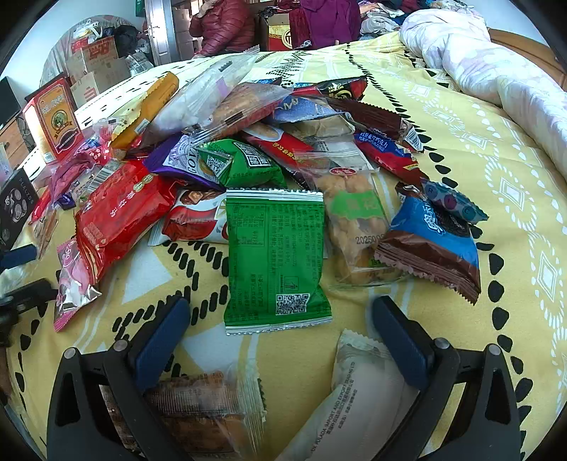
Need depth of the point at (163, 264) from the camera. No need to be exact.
It's about 0.11 m away.
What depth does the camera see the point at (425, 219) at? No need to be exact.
The depth is 0.09 m.
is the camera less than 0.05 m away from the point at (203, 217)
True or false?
false
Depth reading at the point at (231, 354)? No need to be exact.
0.08 m from the camera.
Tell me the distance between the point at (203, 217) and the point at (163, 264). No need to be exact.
~0.04 m
